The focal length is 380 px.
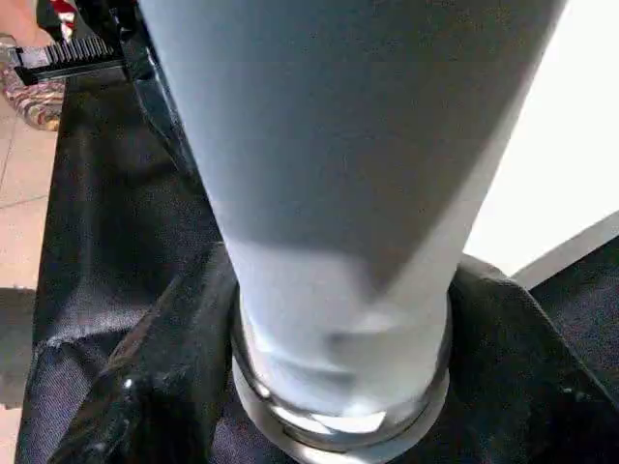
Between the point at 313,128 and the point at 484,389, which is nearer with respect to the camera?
the point at 313,128

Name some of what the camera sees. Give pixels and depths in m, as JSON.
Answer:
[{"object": "corner socket", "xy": [338, 425], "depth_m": 0.080}]

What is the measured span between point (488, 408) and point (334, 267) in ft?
0.150

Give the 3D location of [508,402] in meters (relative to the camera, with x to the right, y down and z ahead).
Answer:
(0.036, 0.030, 0.067)

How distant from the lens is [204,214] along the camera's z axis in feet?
0.583

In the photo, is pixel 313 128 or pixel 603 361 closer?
pixel 313 128

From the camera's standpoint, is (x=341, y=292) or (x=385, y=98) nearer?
(x=385, y=98)

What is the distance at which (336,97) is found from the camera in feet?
0.126

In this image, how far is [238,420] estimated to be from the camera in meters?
0.121

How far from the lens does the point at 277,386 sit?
81 millimetres

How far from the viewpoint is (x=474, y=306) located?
0.076 metres

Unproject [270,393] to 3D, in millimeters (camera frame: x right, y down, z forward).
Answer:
(-9, 35, 83)

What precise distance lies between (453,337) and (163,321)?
0.060 metres

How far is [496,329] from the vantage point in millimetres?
70

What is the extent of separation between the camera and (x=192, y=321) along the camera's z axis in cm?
6.6

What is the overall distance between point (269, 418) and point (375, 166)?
6.6cm

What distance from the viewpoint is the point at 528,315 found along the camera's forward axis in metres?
0.069
